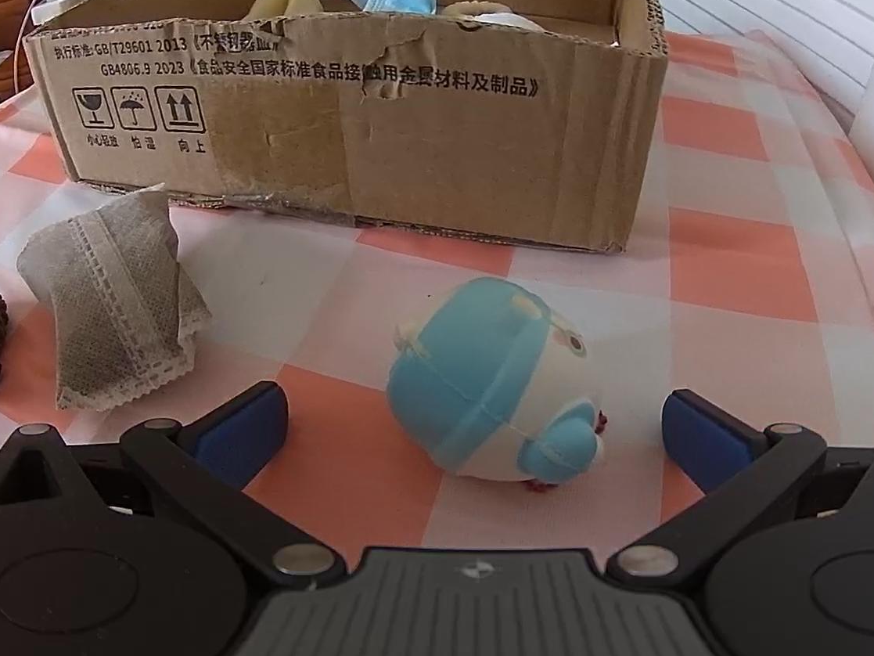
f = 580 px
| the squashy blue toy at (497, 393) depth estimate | 11.5 cm |
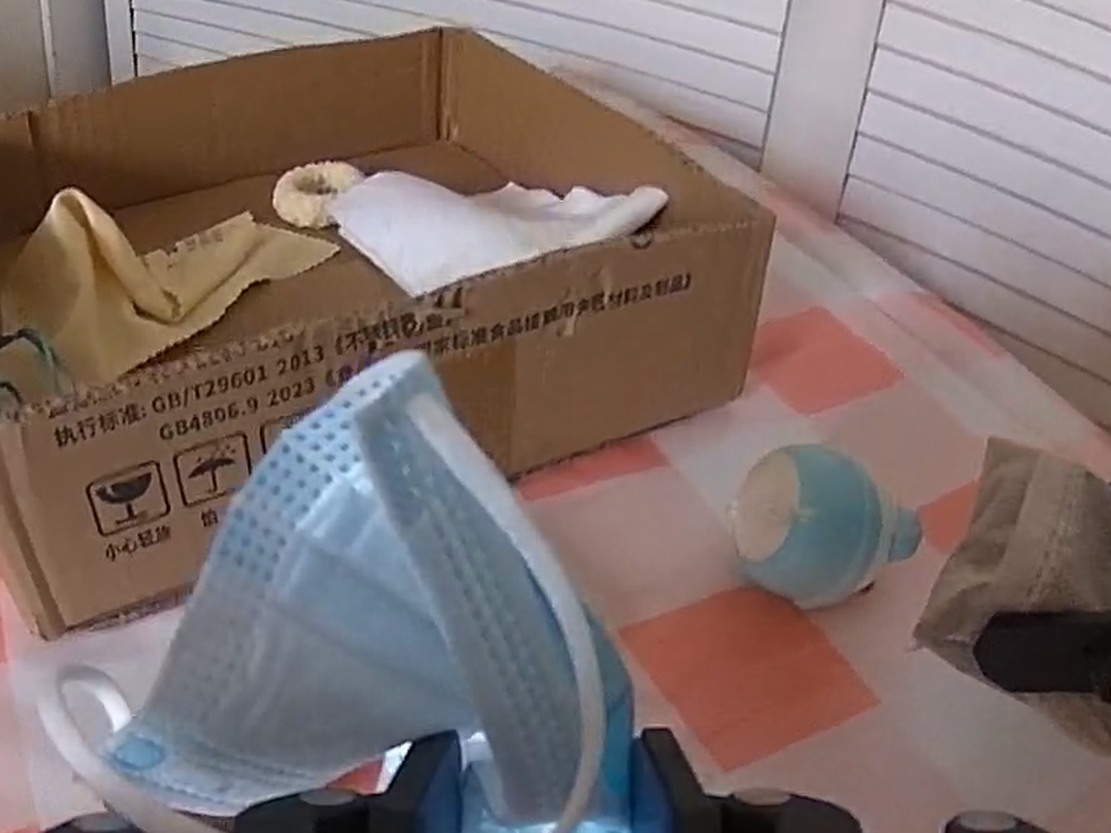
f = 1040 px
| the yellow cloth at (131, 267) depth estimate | 35.4 cm |
